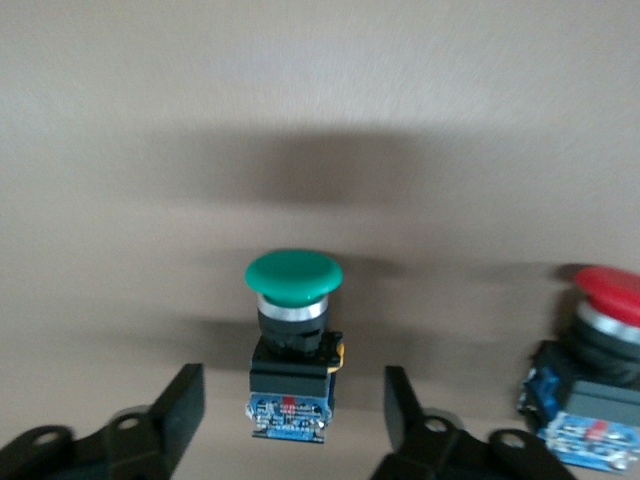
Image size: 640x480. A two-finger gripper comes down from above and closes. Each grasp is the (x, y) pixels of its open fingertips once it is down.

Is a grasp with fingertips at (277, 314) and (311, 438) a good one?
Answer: No

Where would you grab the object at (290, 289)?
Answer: [[238, 334], [369, 344]]

